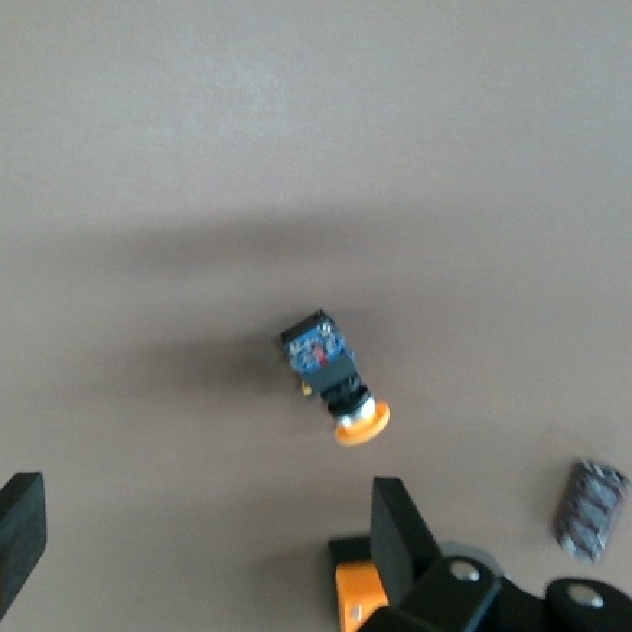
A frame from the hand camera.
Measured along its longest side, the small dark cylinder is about 2.7 in.
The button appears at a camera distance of 13.6 in.
